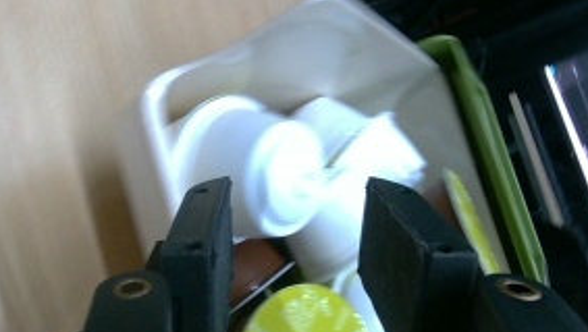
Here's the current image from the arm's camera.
Out of the surface at column 111, row 167 and the surface at column 262, row 204, which one is the farther away? Format: JSON
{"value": "surface at column 111, row 167"}
At which pixel can you see a green lid, and how far away, in centimeters? Format: JSON
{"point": [478, 125], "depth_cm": 21.9}
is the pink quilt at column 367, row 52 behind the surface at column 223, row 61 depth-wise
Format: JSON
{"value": null}
What is the depth value of the tray wall at column 144, row 146? (Unit: centimeters) Format: JSON
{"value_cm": 13.4}
